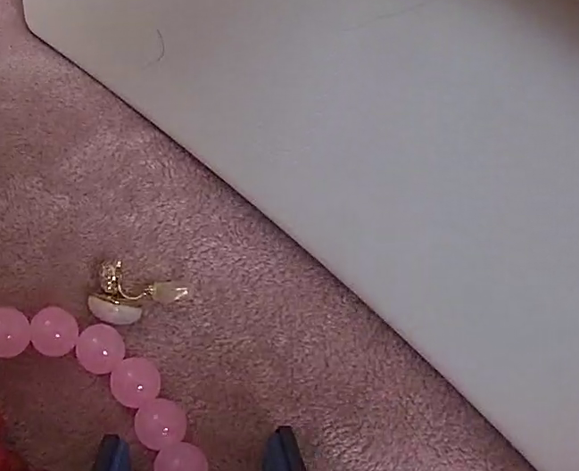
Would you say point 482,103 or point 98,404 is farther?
point 98,404

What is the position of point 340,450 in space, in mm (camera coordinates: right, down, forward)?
(12, 47, 113)

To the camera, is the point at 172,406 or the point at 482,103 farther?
the point at 172,406

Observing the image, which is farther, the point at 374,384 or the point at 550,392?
the point at 374,384

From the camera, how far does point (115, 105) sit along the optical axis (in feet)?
0.563

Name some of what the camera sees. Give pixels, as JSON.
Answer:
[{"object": "pink bracelet", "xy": [58, 430]}]

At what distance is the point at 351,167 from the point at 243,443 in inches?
2.49

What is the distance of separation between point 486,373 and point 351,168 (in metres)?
0.054

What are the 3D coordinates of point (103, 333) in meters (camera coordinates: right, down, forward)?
(-0.043, 0.023, 0.122)

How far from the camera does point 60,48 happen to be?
18.7cm

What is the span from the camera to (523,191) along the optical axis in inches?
3.35

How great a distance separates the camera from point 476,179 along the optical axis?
0.302 feet

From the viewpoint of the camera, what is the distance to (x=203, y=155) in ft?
0.516

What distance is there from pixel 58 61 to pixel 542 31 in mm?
172

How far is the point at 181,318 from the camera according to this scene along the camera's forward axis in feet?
0.426

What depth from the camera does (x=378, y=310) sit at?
13.5 cm

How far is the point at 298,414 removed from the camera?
0.118 m

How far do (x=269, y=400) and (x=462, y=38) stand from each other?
0.279ft
